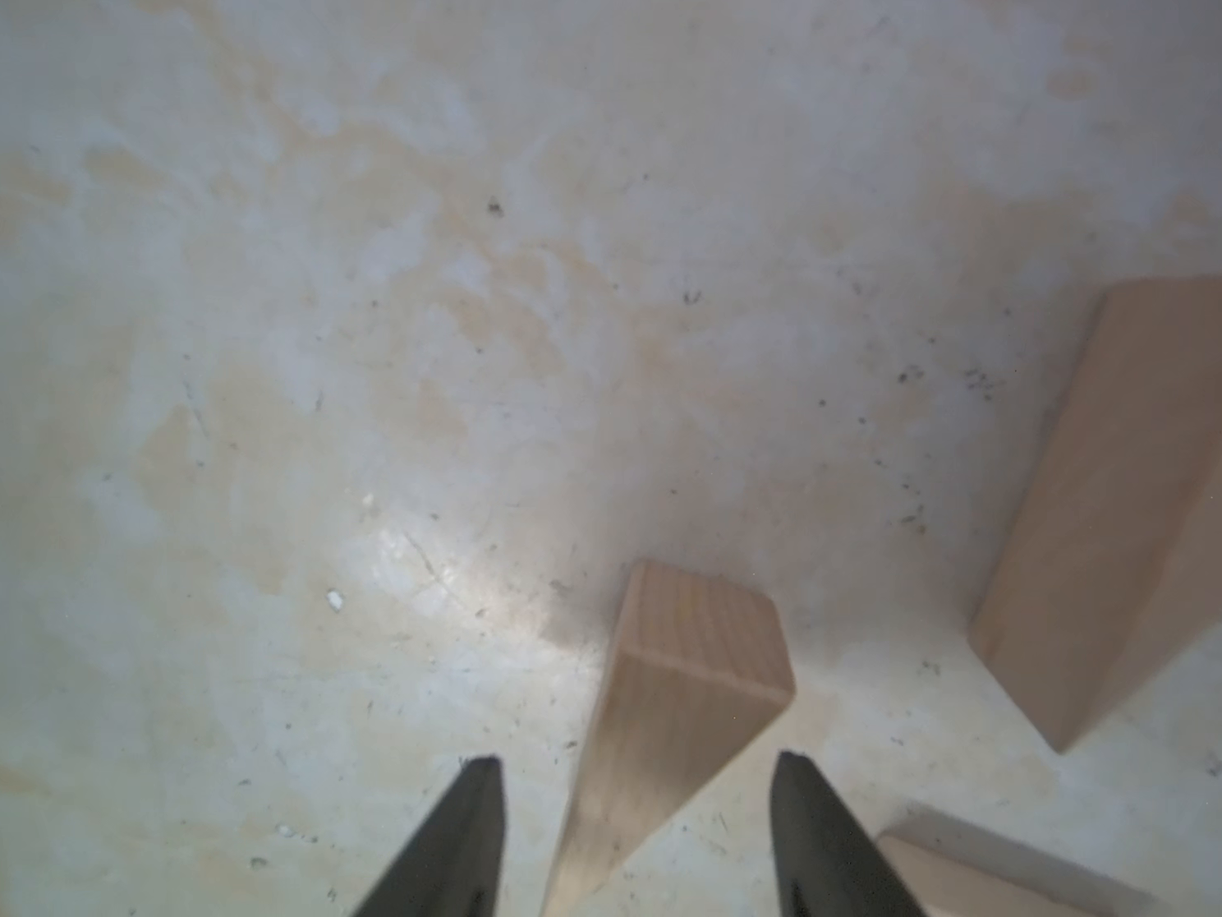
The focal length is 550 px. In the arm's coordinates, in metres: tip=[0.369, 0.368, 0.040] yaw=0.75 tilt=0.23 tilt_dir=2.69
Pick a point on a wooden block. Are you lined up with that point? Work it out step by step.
Wooden block: pixel (1099, 590)
Spot straight below the gripper: (655, 672)
Gap right in the image ≈ 0.067 m
Gap up in the image ≈ 0.032 m
Image right, in the arm's axes = (cos(yaw), sin(yaw)) = (cos(0.75), sin(0.75)) = (0.732, 0.682)
Image up, in the arm's axes = (-sin(yaw), cos(yaw)) = (-0.682, 0.732)
Move = gap right × image right + gap up × image up = 0.067 × (0.732, 0.682) + 0.032 × (-0.682, 0.732) = (0.027, 0.069) m
Target = tip + move = (0.369, 0.368) + (0.027, 0.069) = (0.396, 0.437) m
Distance to move = √(0.027² + 0.069²) = 0.074 m
Lined up (within 0.02 m)? 0.074 ≥ 0.02, so no
